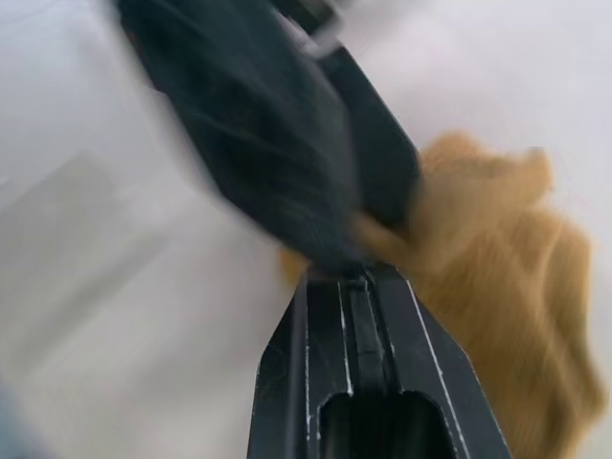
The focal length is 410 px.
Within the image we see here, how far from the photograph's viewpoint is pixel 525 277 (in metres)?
0.100

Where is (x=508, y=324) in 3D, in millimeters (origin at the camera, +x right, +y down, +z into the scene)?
(47, 22, 95)

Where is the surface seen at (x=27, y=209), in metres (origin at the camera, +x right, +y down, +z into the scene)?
(-0.108, -0.008, 0.158)

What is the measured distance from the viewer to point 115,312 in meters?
0.141

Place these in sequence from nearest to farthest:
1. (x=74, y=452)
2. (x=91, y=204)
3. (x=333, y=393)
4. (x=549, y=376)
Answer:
1. (x=333, y=393)
2. (x=549, y=376)
3. (x=74, y=452)
4. (x=91, y=204)

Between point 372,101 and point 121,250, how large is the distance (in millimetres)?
103

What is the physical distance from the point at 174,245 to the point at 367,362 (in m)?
0.106

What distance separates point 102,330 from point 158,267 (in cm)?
2.8

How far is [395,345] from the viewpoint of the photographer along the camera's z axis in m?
0.063

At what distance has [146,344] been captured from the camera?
0.136m

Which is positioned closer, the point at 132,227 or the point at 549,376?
the point at 549,376

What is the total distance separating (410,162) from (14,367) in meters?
0.140

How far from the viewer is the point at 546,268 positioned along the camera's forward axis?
0.104 m

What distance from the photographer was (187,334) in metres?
0.136

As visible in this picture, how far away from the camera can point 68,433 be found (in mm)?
125

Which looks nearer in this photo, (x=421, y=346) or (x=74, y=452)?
(x=421, y=346)

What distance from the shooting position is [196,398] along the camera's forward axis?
12.8cm

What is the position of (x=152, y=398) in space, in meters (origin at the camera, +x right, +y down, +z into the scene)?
(-0.048, 0.053, 0.129)

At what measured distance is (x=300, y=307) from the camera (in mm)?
69

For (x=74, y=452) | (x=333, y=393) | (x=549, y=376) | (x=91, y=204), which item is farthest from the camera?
(x=91, y=204)

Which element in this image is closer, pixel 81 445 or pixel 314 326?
pixel 314 326

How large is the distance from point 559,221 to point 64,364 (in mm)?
159

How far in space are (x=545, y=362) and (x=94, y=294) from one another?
13.8 cm
